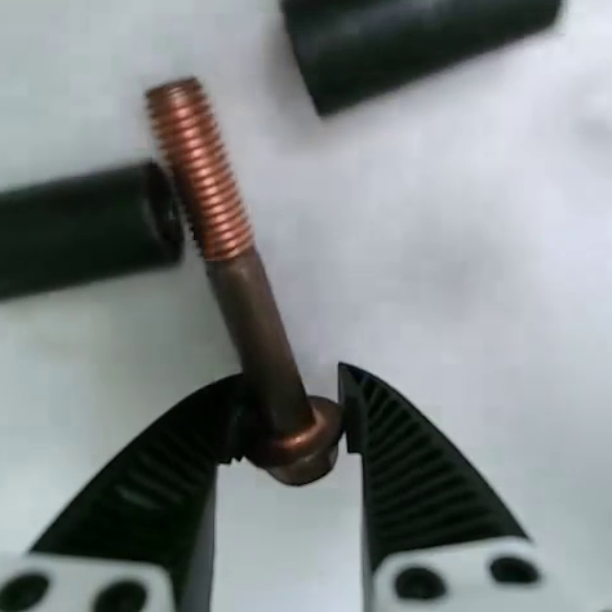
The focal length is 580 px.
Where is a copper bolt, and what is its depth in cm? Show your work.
Location: (234, 264)
Edges: (191, 77), (308, 483)
Size in pixels = √((308 - 191)² + (483 - 77)²) = 423 px
True size ≈ 7.9 cm
Depth = focal length · true size / size in pixels = 580 · 7.9 / 423 = 10.8 cm
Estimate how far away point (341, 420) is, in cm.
12.0
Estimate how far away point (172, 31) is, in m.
0.092
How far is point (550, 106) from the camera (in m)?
0.103
